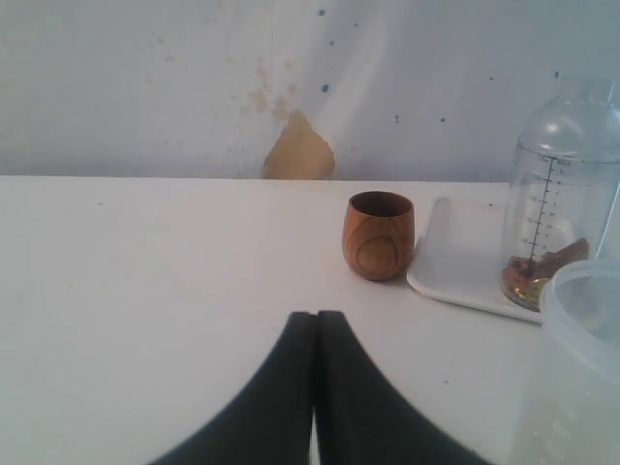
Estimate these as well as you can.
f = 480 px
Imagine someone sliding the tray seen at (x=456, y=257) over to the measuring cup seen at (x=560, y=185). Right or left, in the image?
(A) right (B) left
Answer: (A) right
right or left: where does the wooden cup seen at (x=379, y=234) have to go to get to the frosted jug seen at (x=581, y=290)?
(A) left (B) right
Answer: (B) right
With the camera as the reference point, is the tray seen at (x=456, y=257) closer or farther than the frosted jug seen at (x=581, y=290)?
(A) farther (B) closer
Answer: (A) farther
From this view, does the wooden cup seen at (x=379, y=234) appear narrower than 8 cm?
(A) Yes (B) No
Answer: (A) Yes
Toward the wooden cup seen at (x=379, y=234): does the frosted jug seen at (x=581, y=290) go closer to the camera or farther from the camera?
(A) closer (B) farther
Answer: (B) farther
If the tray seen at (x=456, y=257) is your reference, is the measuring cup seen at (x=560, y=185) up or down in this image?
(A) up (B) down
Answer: (A) up
